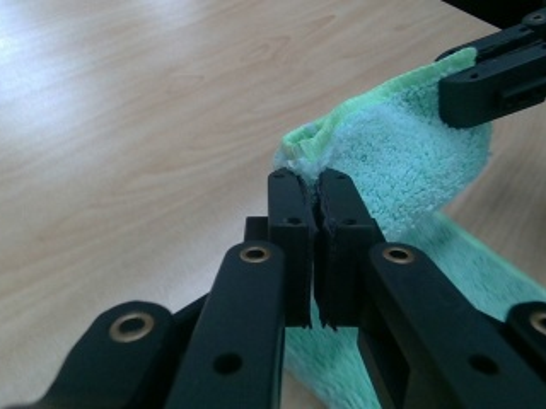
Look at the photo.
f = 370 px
Operator: Which one is more distant from the lens: the hem located at 311,154 or point 207,19?
Robot: point 207,19
Operator: How far would I have to move to get from the hem located at 311,154 to point 142,259 in a straight line? Use mm. Number only.
Robot: 107
Operator: Which of the two, point 406,111 or point 103,196, is further from the camera?
Robot: point 103,196
Operator: what is distance of point 142,259 to the camera
Use mm. Number only.
Robot: 179
Operator: What's the extra depth of point 384,385 beyond point 202,392? Use mm. Number only.
Robot: 22
Operator: How far is it from point 202,392 over to point 149,67? Use mm. Number only.
Robot: 268
Operator: Estimate the camera's range to point 149,67. Use mm. Number only.
Robot: 270
Operator: what's the real distance point 384,385 to point 207,19
Use mm. Number only.
Robot: 329
